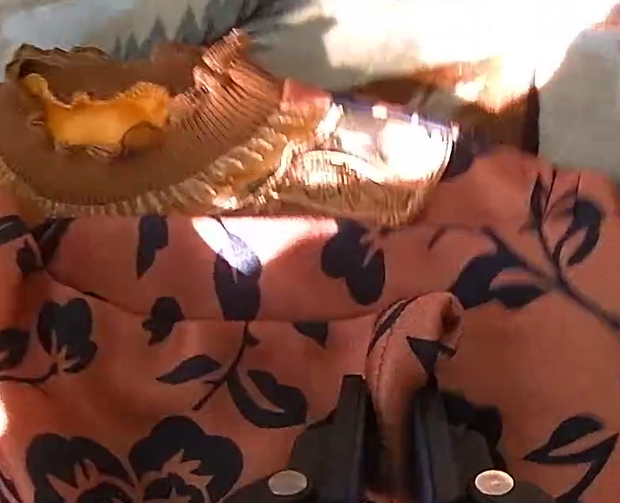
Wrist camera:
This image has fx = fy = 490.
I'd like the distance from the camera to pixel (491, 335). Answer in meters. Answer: Looks like 0.127 meters.
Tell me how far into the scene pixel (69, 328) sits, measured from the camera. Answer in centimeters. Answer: I'd say 15.0 centimeters.
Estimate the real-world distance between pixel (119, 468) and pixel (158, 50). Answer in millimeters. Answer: The distance is about 195 millimeters.
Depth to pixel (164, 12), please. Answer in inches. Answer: Around 9.8 inches.
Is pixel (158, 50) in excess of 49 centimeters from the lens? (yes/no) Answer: No.
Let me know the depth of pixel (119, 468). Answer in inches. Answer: It's about 5.0 inches away.
